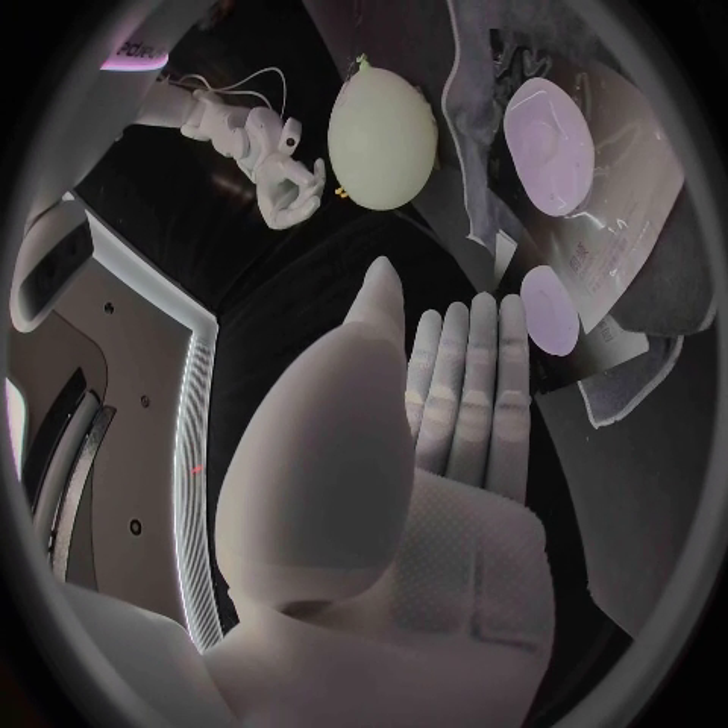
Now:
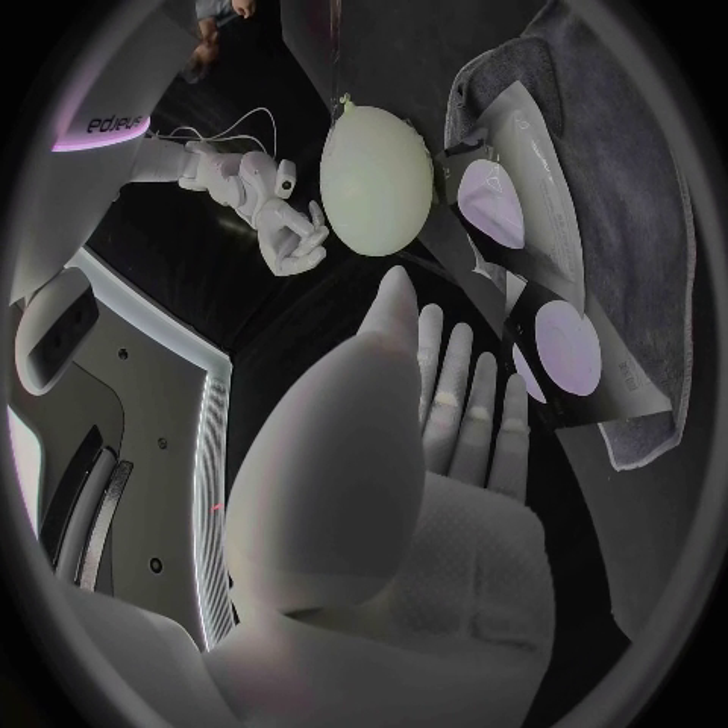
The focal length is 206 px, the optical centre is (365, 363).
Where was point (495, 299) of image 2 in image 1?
[485, 266]
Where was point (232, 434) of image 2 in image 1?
[216, 395]
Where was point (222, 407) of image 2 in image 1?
[206, 367]
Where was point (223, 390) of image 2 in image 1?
[208, 351]
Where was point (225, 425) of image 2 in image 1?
[208, 386]
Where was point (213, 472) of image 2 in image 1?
[195, 434]
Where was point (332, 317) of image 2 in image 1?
[323, 282]
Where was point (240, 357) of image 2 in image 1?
[227, 318]
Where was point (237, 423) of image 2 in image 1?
[221, 384]
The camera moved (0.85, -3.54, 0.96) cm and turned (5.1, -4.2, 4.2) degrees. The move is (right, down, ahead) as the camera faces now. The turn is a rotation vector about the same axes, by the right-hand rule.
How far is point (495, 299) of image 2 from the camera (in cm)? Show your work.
In image 1: (485, 266)
Lens distortion: too large to triangulate
Depth by eye ≈ 27.3 cm
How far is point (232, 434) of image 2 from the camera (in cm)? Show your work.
In image 1: (216, 395)
Lens distortion: too large to triangulate
Depth by eye ≈ 122.4 cm
